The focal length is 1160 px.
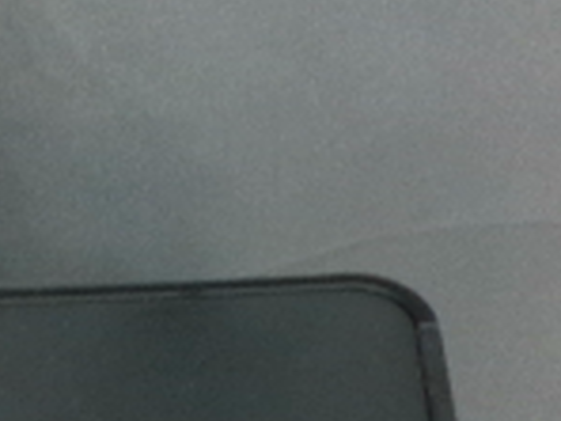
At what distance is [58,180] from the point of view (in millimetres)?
408

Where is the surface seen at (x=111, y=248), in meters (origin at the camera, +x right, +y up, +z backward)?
(-0.062, -0.014, -0.424)

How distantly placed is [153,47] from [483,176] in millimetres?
135

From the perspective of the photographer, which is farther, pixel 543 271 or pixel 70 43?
pixel 543 271

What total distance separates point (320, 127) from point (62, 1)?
0.099 m

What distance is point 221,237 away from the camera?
0.427 meters

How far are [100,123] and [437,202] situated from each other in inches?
5.16

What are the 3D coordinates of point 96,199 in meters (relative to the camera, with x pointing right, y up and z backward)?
(-0.065, 0.004, -0.412)

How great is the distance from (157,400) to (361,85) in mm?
196

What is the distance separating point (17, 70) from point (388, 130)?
131 millimetres

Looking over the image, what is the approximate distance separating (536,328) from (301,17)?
170mm

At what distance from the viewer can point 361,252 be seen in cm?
44.5

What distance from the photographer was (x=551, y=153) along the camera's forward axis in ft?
1.417

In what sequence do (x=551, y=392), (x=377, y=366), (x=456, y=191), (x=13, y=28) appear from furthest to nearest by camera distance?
1. (x=551, y=392)
2. (x=456, y=191)
3. (x=13, y=28)
4. (x=377, y=366)

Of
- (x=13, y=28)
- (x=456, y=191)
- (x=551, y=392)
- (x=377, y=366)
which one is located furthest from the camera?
(x=551, y=392)

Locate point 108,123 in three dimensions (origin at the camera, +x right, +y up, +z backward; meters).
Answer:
(-0.059, 0.030, -0.396)

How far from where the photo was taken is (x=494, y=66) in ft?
1.352

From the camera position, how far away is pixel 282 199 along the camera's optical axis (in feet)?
1.393

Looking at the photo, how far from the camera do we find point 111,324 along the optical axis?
257 millimetres

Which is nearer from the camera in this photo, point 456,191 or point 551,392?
point 456,191

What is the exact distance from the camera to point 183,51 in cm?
38.6

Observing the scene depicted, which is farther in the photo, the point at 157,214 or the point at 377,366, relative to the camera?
the point at 157,214

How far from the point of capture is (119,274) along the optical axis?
0.430 metres
